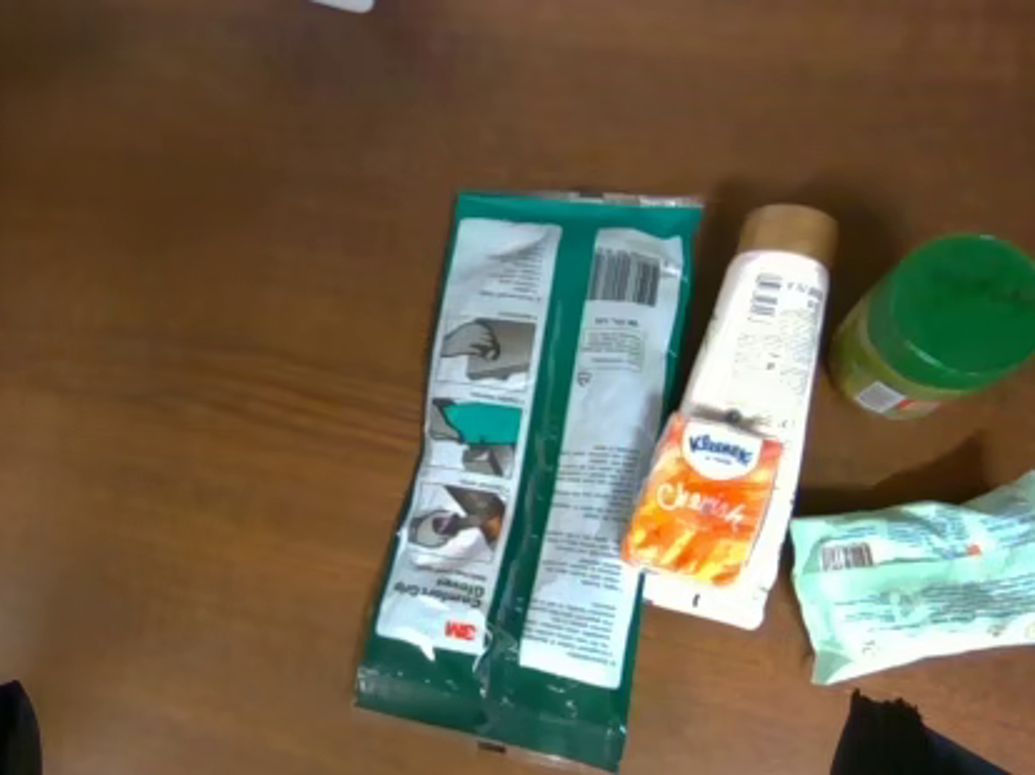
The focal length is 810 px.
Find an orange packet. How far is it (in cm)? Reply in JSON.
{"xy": [711, 478], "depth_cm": 38.4}
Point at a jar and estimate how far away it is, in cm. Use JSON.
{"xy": [951, 323], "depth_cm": 35.0}
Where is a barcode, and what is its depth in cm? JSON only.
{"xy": [623, 283], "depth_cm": 43.9}
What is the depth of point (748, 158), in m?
0.470
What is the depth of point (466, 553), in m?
0.434
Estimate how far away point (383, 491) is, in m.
0.463
